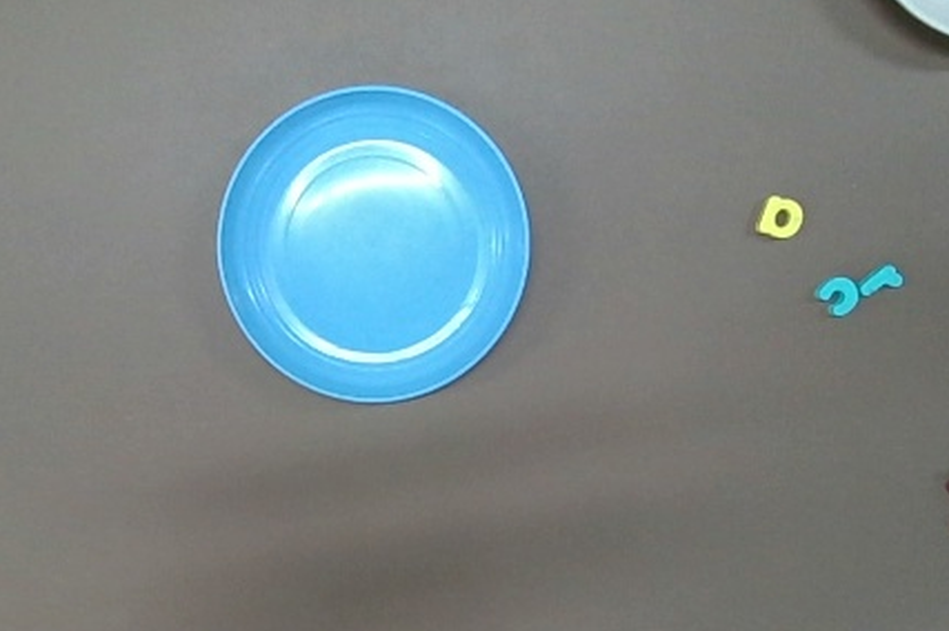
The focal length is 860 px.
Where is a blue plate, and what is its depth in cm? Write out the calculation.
Location: (376, 229)
Endpoints: (373, 87), (373, 401)
Size in the image = 401 − 87 = 314 px
Real size ≈ 19.8 cm
Distance from the camera = focal length × real size ÷ size in the image = 860 × 19.8 ÷ 314 = 54.2 cm
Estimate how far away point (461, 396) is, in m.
0.583
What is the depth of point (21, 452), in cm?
60.4
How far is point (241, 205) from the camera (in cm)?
55.2
